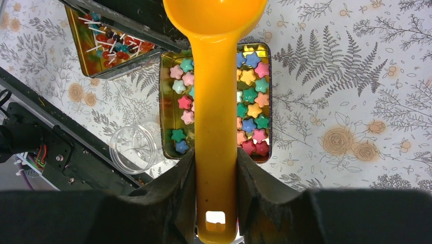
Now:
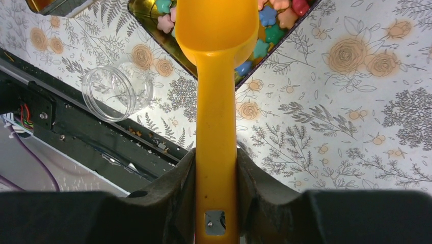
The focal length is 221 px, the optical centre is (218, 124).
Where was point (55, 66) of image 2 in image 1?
[84, 116]
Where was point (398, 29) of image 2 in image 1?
[376, 127]
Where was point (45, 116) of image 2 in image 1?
[61, 159]
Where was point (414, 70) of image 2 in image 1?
[390, 159]
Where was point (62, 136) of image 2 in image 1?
[72, 180]
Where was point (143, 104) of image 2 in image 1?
[159, 159]
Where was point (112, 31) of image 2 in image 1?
[143, 95]
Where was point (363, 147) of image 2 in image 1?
hidden
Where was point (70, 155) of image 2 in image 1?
hidden
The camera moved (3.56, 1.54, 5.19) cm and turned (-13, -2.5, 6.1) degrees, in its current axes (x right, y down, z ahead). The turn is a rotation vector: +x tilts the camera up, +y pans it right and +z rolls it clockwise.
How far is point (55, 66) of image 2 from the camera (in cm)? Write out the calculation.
Match in image 1: (84, 116)
Lens distortion: small
With the camera's turn undone = (84, 116) rotated by (13, 2.5, -6.1) degrees = (91, 80)
Parallax in x = 91 − 55 = 36 px
Pixels from centre = 91 − 218 = -127 px
Depth = (focal length × move right − pixels from centre × move ahead) / parallax = (221 × 3.56 − (-127) × 5.19) / 36 = (786.76 − (-659.13)) / 36 = 1445.89 / 36 = 40.2 cm
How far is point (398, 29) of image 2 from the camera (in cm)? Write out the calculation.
Match in image 1: (376, 127)
Lens distortion: small
With the camera's turn undone = (376, 127) rotated by (13, 2.5, -6.1) degrees = (393, 57)
Parallax in y = 57 − 29 = 28 px
Pixels from centre = 57 − 124 = -67 px
Depth = (focal length × move down − pixels from centre × move ahead) / parallax = (221 × 1.54 − (-67) × 5.19) / 28 = (340.34 − (-347.73)) / 28 = 688.07 / 28 = 24.6 cm
